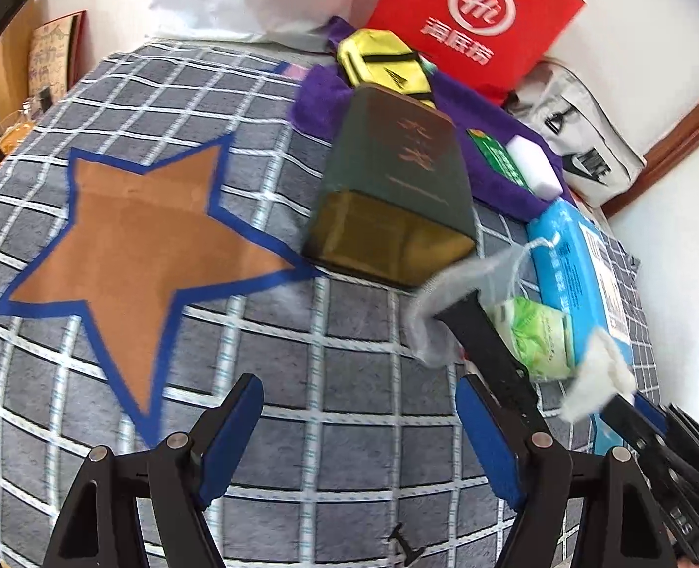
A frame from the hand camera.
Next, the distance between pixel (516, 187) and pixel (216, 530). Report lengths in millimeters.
326
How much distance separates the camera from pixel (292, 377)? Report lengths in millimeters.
137
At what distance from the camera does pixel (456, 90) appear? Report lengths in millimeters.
338
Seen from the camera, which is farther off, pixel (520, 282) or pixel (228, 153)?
pixel (520, 282)
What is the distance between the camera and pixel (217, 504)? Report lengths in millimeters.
98
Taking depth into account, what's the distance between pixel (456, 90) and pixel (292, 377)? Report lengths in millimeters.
408
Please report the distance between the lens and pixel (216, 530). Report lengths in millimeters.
91
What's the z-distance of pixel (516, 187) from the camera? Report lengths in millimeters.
240
